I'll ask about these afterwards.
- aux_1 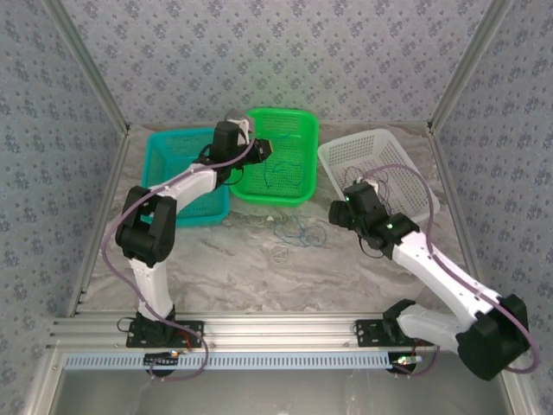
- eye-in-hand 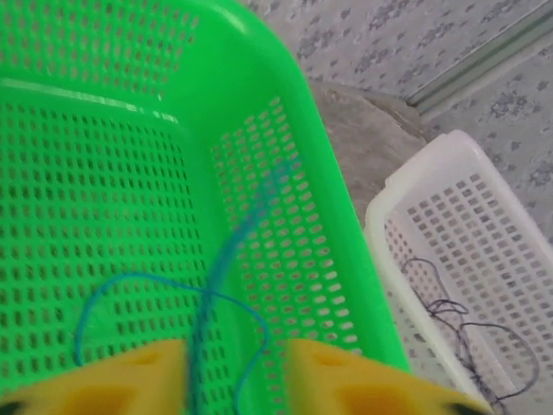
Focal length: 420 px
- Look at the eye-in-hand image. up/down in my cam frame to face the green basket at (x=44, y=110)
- Up
